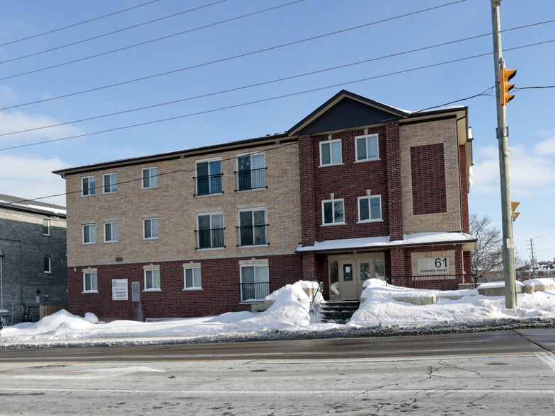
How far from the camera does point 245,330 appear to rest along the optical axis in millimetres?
21591

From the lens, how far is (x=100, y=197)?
33.7 meters

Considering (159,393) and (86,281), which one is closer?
(159,393)

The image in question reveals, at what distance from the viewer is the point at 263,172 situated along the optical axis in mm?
29623

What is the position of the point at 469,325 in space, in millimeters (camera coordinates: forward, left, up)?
(17438, -6086, -3732)

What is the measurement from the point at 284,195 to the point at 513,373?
21061 millimetres

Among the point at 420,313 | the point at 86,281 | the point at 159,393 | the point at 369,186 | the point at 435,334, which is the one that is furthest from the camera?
the point at 86,281

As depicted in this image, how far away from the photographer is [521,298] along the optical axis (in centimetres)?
1966

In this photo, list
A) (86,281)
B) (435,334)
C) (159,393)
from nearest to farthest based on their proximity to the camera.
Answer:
(159,393), (435,334), (86,281)

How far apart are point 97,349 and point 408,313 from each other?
11321mm

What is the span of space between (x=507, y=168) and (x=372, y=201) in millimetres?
9622

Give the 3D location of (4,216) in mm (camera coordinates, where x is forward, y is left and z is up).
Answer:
(37452, 18603, -554)

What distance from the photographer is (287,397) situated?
7793 millimetres

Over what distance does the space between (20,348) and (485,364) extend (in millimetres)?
20176

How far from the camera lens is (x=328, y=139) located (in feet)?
92.2

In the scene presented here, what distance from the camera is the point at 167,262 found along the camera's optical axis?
31375 millimetres

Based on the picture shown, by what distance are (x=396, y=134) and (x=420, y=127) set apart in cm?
119

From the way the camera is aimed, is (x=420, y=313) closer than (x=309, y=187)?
Yes

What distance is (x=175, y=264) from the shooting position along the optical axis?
31188mm

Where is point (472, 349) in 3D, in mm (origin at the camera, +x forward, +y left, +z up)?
(11550, -4091, -2977)

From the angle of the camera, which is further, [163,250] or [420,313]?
[163,250]

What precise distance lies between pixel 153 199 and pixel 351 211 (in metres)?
11.9

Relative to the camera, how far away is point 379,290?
72.0ft
